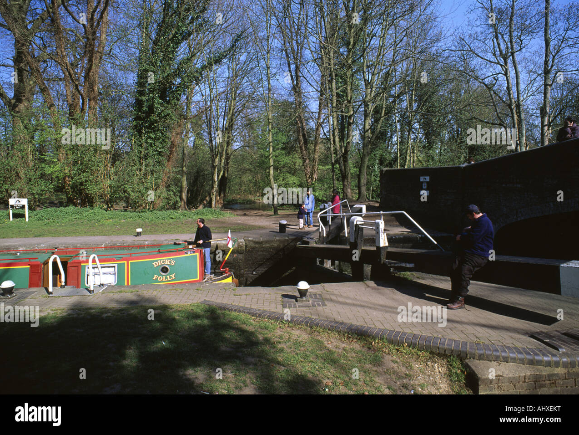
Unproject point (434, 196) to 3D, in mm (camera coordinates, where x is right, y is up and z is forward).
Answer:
(5512, 792, 13260)

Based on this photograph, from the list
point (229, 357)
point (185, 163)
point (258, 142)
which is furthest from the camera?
point (258, 142)

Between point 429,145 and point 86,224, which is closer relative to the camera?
point 86,224

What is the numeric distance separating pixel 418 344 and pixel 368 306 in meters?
1.49

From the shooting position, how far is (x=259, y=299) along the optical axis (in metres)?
6.11

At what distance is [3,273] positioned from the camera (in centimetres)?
800

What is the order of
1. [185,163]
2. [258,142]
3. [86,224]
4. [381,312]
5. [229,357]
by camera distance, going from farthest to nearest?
[258,142], [185,163], [86,224], [381,312], [229,357]

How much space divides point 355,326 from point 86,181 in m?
18.2

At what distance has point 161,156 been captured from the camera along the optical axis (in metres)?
20.3

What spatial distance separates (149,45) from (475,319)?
840 inches

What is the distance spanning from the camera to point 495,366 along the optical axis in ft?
12.0

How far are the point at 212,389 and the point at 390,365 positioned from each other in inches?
76.6

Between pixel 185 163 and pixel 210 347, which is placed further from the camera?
pixel 185 163

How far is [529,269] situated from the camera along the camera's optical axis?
4.80m

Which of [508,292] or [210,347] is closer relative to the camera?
[210,347]

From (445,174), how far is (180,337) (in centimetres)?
1118

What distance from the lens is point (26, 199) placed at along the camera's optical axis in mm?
15517

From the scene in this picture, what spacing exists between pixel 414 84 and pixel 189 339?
22.5m

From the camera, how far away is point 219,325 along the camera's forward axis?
15.7ft

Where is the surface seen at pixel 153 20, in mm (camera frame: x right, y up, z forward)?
(-7700, 11109, 19623)

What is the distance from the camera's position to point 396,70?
1859 centimetres

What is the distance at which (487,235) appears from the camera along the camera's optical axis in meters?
5.11
